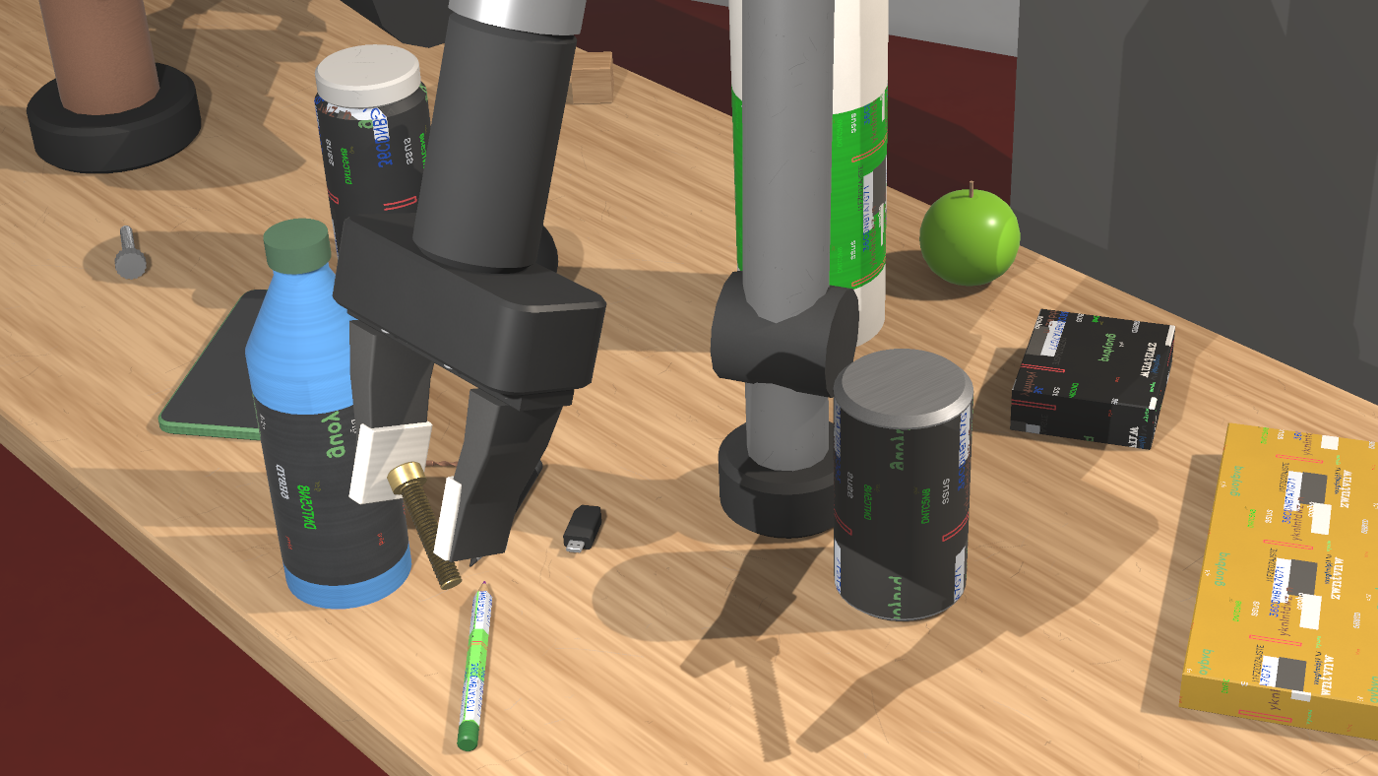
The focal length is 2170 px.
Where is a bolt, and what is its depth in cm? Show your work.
Location: (422, 516)
Edge pixels: (401, 465), (453, 587)
Apparent size = √((453 - 401)² + (587 - 465)²) = 133 px
True size ≈ 4.6 cm
Distance from the camera = focal length × true size / apparent size = 2170 × 4.6 / 133 = 75.1 cm
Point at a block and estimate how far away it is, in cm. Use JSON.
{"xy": [593, 78], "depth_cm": 155.2}
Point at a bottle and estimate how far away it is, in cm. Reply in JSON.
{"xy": [316, 432], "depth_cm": 103.2}
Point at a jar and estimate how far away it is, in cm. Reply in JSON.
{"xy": [371, 131], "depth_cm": 128.5}
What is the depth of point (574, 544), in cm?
111.9
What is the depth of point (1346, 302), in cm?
254.2
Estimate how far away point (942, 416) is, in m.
1.00
